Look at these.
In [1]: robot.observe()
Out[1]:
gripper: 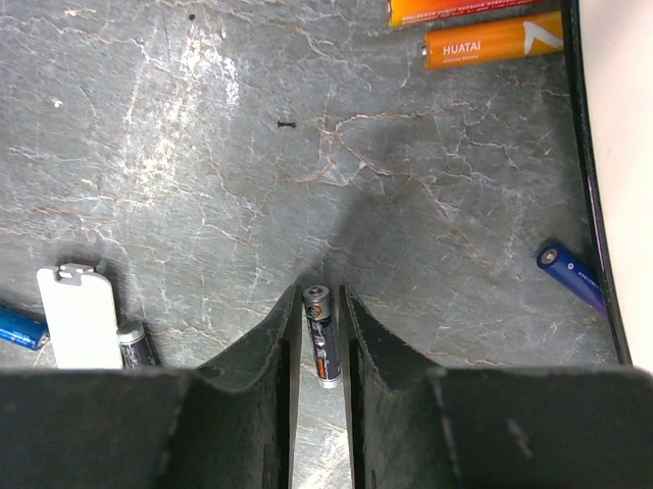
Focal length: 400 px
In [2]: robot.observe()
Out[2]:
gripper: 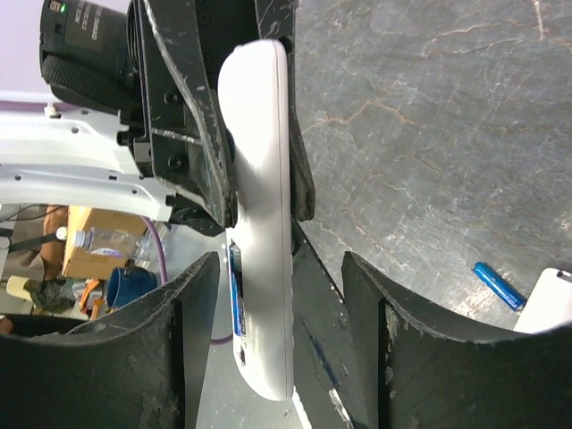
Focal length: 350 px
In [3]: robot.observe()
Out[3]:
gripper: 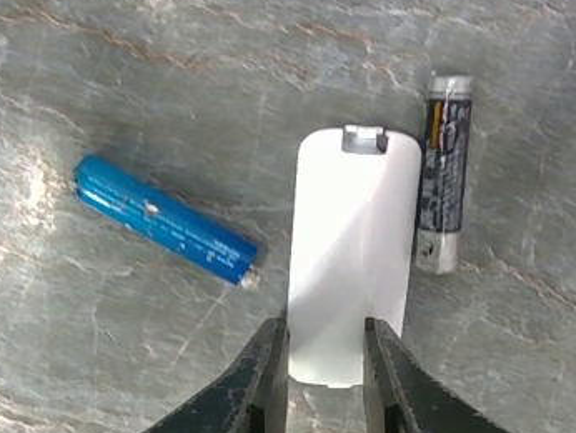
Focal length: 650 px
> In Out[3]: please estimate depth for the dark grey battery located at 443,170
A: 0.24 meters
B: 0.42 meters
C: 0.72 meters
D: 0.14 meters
D
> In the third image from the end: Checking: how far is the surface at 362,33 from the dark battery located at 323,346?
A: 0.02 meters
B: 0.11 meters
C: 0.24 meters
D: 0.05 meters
B
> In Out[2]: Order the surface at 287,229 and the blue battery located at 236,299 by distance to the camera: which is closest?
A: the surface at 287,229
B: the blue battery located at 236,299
A
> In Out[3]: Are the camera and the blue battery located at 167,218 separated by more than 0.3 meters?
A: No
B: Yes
A
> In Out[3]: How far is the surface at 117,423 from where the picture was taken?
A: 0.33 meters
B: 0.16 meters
B
